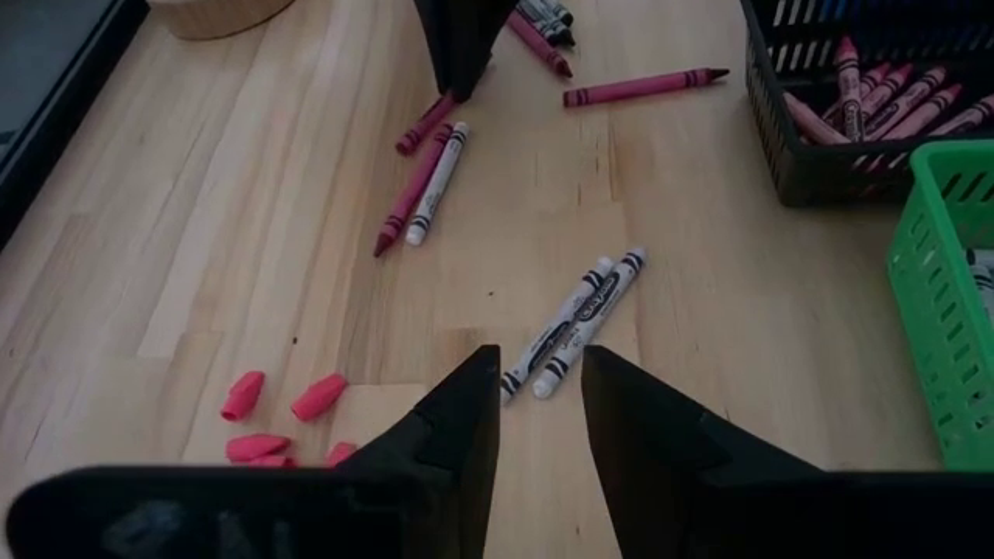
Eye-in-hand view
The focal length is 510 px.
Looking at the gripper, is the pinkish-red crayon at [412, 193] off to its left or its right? left
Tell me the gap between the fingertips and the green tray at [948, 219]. approx. 0.146 meters
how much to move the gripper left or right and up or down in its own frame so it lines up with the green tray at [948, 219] 0.132 meters right / 0.021 meters up
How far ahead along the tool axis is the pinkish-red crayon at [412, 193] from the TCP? approx. 0.178 meters
